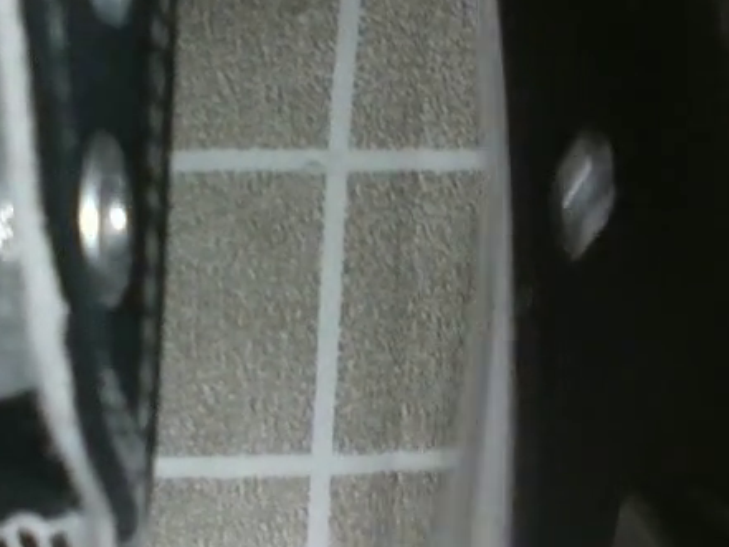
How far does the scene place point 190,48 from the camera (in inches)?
6.78

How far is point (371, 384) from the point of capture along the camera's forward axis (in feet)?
0.624

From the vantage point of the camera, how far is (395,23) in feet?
0.586

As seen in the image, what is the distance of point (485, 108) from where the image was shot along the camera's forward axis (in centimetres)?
18.4

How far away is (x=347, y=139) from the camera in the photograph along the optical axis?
0.181 metres

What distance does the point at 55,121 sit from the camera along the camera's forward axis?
0.084 meters

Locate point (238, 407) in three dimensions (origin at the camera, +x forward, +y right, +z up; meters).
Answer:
(0.186, -0.016, -0.017)

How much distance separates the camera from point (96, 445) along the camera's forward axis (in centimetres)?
8.8

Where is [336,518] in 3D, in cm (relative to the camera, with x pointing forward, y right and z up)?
(19.4, -0.4, -3.1)

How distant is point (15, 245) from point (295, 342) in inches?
3.97

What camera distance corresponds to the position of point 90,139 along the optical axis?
87 millimetres

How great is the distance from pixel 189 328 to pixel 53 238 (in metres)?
0.097

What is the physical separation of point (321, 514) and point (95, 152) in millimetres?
113

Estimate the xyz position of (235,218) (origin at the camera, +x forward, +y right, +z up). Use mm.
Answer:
(179, -15, 7)

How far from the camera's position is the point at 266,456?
0.189 m

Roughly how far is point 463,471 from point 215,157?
5.4 cm

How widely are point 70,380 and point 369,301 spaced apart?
10.2cm
